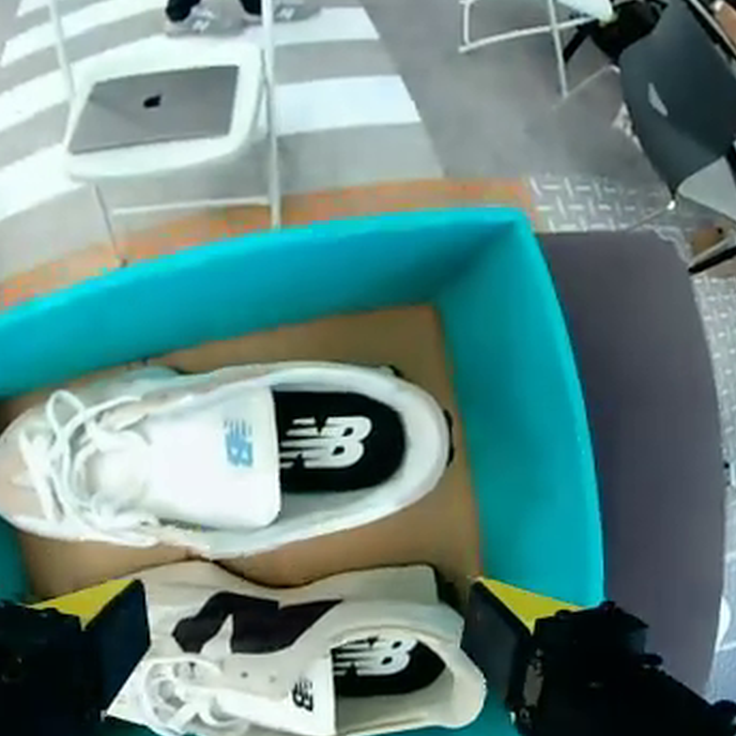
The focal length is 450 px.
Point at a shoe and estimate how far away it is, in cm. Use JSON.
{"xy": [238, 461], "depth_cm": 20.2}
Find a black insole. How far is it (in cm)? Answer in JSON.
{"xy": [343, 441], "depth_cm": 25.7}
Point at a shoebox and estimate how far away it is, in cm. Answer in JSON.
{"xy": [437, 296], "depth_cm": 29.5}
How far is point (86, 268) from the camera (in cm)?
107.0
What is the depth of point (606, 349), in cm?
32.7
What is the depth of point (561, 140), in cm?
116.2
